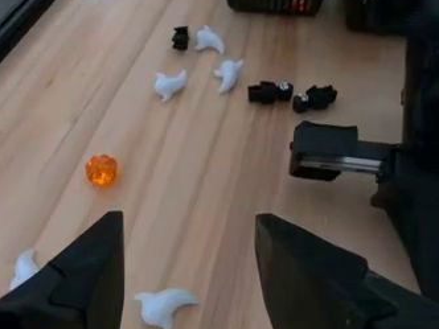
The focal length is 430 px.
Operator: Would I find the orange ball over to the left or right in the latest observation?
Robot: Left.
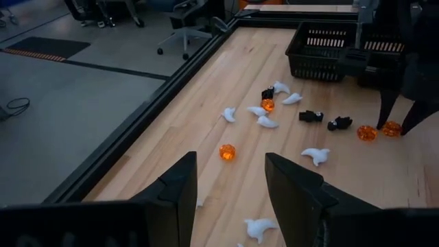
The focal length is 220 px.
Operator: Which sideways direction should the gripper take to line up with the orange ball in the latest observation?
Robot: Right.
